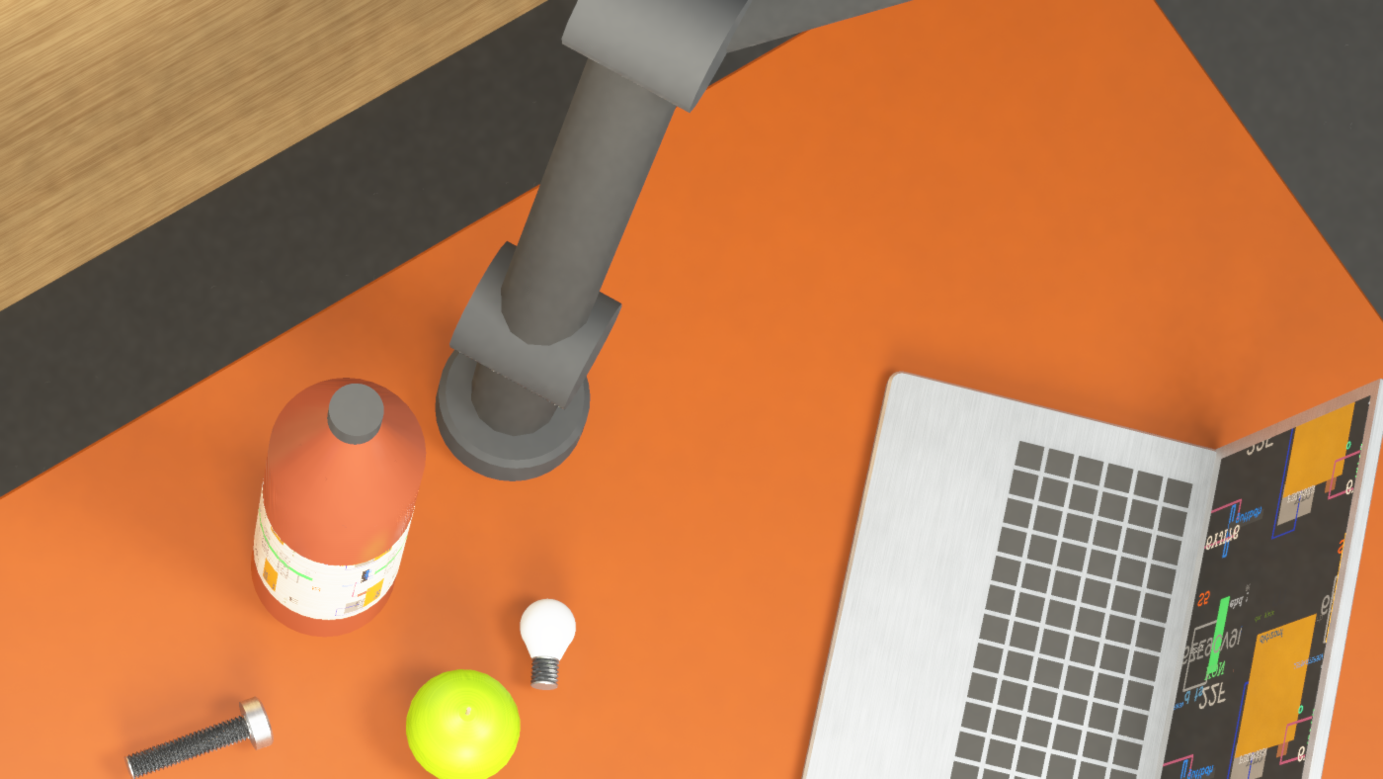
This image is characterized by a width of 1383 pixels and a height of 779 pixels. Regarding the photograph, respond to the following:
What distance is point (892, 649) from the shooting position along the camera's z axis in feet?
9.792

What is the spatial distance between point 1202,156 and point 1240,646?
0.357 metres

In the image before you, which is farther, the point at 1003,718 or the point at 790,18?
the point at 1003,718

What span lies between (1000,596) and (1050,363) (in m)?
0.161

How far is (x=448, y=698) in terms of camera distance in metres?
2.890

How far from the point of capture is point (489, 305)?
282.5 centimetres

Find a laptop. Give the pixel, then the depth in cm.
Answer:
[1094, 594], 301.1 cm

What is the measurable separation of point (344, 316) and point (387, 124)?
950mm

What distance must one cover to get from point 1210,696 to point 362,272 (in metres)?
1.156

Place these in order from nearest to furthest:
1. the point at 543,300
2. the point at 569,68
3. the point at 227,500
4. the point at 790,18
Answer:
the point at 790,18 → the point at 543,300 → the point at 227,500 → the point at 569,68

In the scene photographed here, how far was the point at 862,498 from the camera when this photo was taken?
3.015 meters

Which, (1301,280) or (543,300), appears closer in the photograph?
(543,300)

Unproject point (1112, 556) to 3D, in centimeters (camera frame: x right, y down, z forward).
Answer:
(25.9, 10.2, 302.0)

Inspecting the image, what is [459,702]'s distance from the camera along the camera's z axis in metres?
2.888

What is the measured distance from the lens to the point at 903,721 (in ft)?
9.749

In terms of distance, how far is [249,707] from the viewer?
2.905 m

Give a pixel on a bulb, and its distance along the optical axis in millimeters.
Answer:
(546,639), 2941 millimeters

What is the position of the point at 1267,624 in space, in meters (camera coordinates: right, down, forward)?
(0.341, 0.139, 2.909)

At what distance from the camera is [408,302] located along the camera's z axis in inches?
119.15
